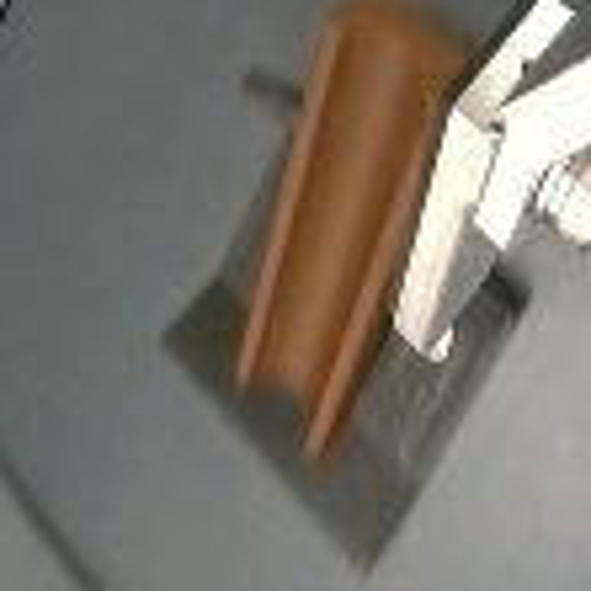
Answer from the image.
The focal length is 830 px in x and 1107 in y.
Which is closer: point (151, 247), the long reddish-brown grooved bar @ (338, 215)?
The long reddish-brown grooved bar @ (338, 215)
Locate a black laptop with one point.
No black laptop in view
